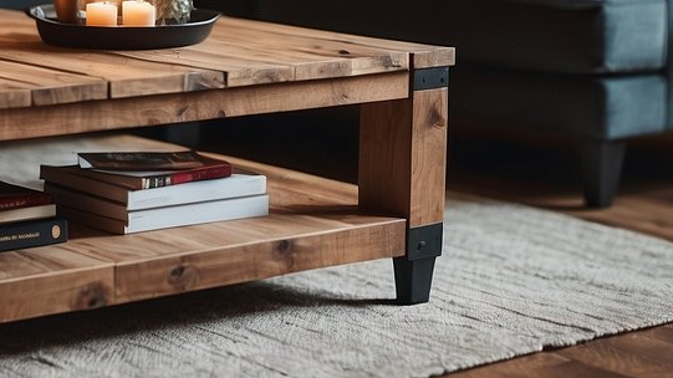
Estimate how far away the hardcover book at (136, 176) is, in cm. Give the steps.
Edge pixels: (40, 179), (233, 171)
Real size ≈ 31.8 cm
Size in pixels = √((233 - 40)² + (179 - 171)²) = 193 px
Focal length ≈ 1780 px
Distance = focal length × real size / size in pixels = 1780 × 31.8 / 193 = 293.3 cm
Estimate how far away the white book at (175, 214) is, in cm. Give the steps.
Edge pixels: (62, 212), (268, 212)
Real size ≈ 34.3 cm
Size in pixels = 268 - 62 = 206 px
Distance = focal length × real size / size in pixels = 1780 × 34.3 / 206 = 296.4 cm
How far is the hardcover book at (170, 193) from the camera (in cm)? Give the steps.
Edge pixels: (40, 180), (266, 184)
Real size ≈ 37.7 cm
Size in pixels = √((266 - 40)² + (184 - 180)²) = 226 px
Distance = focal length × real size / size in pixels = 1780 × 37.7 / 226 = 296.9 cm
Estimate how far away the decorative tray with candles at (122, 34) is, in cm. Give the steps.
Edge pixels: (29, 17), (217, 22)
Real size ≈ 31.5 cm
Size in pixels = √((217 - 29)² + (22 - 17)²) = 188 px
Distance = focal length × real size / size in pixels = 1780 × 31.5 / 188 = 298.2 cm
